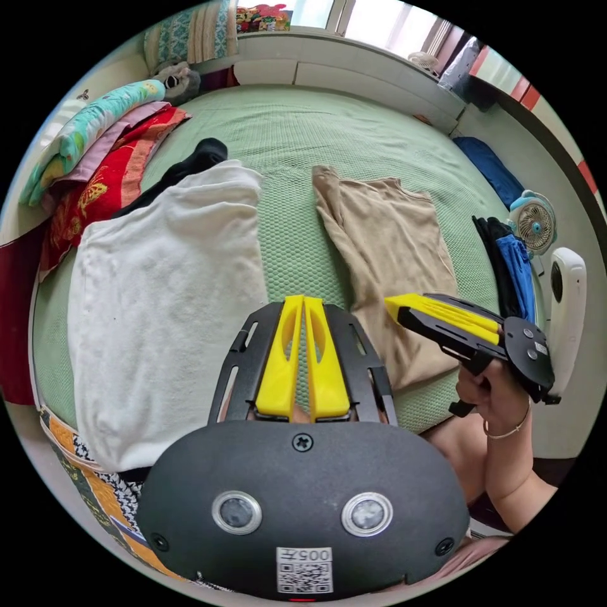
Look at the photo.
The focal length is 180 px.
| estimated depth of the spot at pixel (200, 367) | 0.178 m |
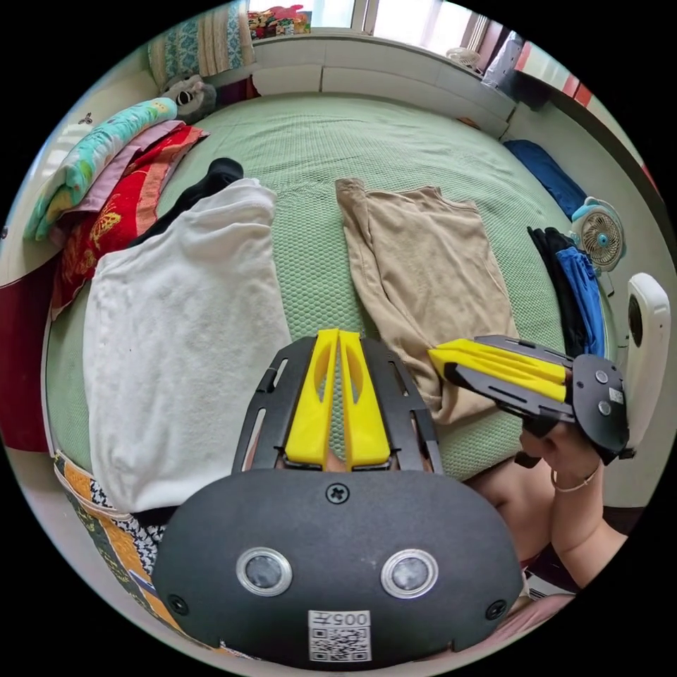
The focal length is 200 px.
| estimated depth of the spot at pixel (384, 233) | 0.295 m |
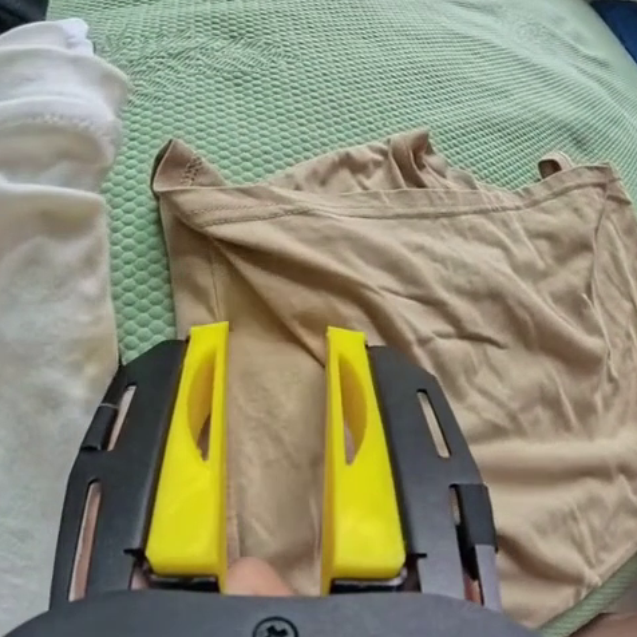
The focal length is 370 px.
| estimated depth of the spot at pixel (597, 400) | 0.309 m |
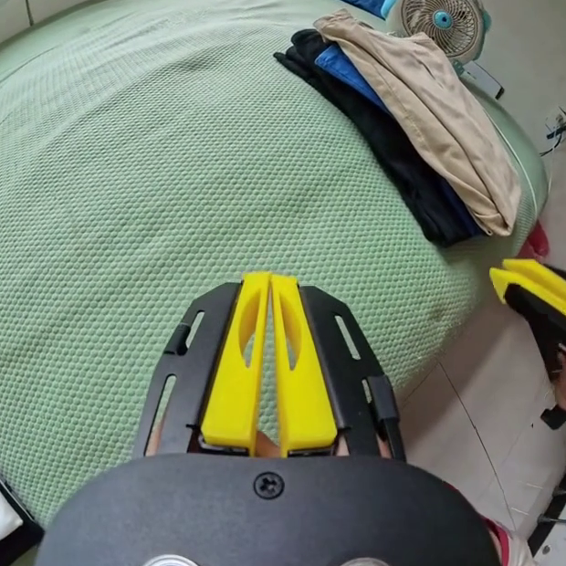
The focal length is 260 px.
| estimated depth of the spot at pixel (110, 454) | 0.177 m |
